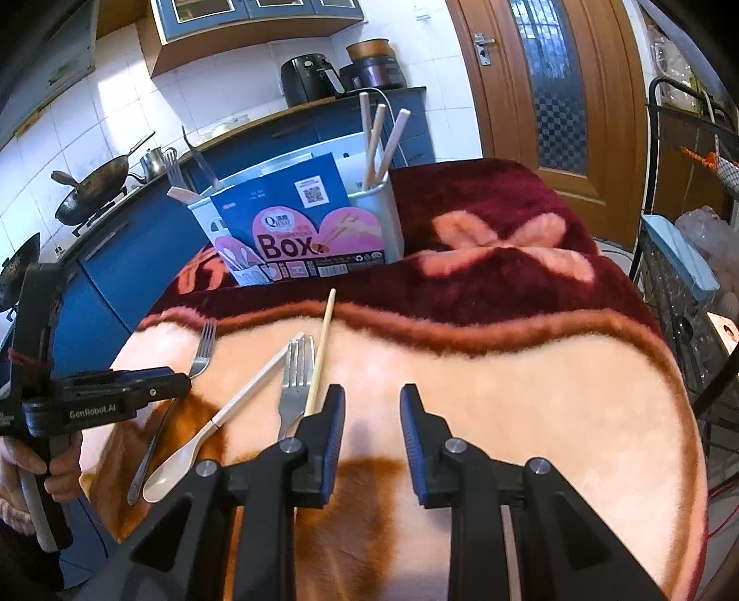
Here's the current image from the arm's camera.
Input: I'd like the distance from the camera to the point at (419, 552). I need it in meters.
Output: Approx. 0.086 m.
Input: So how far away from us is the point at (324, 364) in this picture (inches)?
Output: Approx. 6.9 in.
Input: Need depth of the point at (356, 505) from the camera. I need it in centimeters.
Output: Approx. 10.8 cm.
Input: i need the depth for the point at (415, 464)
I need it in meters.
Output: Approx. 0.080 m.
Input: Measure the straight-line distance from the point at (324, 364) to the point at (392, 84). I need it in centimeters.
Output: Approx. 147.3 cm.
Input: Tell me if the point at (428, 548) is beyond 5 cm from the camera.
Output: Yes.
